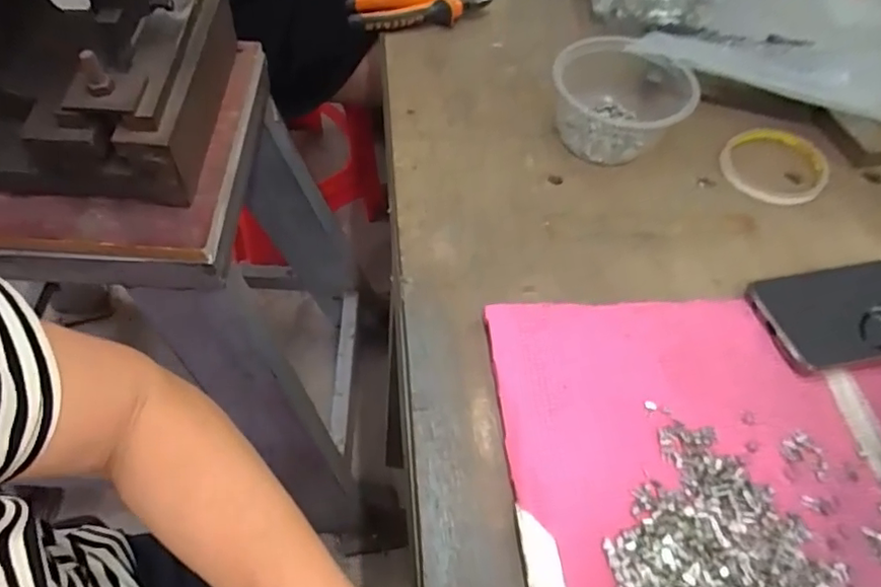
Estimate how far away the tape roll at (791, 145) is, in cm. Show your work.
Endpoints: (719, 166), (829, 167)
True size ≈ 9.6 cm
Size in pixels = sqrt((829 - 719)^2 + (167 - 166)^2) = 110 px
Focal length ≈ 610 px
Distance = focal length * true size / size in pixels = 610 * 9.6 / 110 = 53.2 cm
